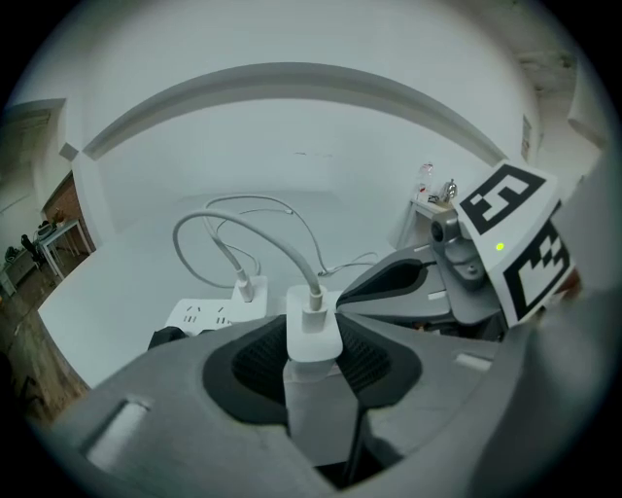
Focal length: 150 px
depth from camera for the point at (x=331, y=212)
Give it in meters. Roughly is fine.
around 0.55 meters
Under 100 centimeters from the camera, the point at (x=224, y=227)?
yes
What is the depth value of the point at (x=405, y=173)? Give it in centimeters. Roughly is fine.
around 90 centimeters
